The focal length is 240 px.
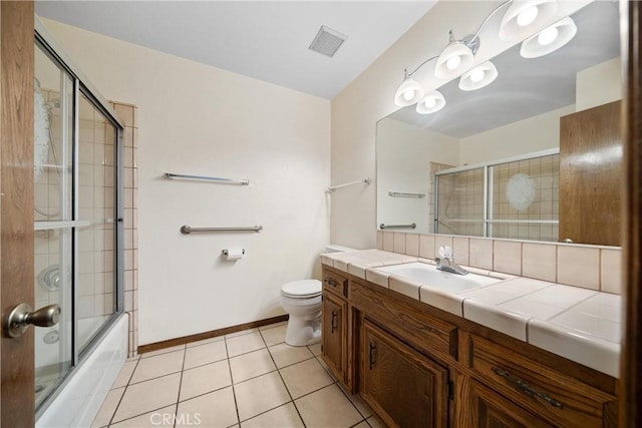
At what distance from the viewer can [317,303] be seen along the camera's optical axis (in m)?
1.81

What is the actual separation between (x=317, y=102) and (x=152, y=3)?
4.64 ft

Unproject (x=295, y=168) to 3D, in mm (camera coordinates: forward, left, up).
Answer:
(2318, 251, 444)

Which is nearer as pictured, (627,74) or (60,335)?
(627,74)

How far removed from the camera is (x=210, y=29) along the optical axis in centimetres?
161

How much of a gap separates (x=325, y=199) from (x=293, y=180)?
15.9 inches

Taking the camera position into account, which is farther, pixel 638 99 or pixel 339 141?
pixel 339 141

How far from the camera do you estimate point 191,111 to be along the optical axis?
6.20 ft

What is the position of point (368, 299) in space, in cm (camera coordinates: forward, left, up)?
(115, -23, -41)

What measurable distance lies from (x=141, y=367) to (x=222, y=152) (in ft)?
5.39

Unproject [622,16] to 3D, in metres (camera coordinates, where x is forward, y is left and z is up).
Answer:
(0.26, -0.33, 0.21)

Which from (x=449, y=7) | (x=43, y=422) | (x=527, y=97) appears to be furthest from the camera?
(x=449, y=7)

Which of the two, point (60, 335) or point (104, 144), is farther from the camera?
point (104, 144)

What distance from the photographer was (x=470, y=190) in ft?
4.30

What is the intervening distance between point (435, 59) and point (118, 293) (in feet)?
8.55

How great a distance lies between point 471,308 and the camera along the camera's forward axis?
72 centimetres

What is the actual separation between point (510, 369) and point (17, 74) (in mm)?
1408

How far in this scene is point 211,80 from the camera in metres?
1.97

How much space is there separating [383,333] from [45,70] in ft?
6.36

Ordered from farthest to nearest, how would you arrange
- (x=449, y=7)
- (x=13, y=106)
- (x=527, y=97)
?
(x=449, y=7)
(x=527, y=97)
(x=13, y=106)

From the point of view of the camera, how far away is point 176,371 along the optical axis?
1546 mm

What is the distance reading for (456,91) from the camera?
53.2 inches

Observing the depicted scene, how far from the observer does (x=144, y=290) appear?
1735 millimetres
